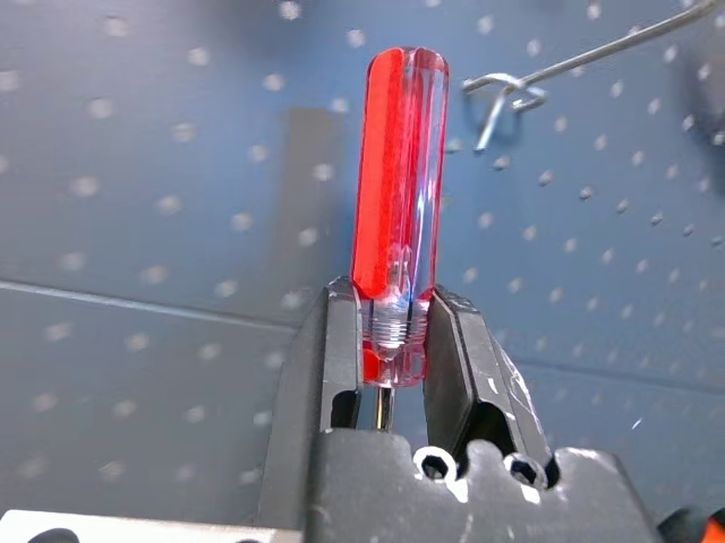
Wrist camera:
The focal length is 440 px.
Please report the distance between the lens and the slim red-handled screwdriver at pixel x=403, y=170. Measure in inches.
4.4
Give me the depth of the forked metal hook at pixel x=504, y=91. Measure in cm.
18.5
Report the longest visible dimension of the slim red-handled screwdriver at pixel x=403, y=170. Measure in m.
0.087
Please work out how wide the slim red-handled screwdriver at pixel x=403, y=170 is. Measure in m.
0.022
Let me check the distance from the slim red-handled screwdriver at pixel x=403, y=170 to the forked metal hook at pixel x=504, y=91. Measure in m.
0.102
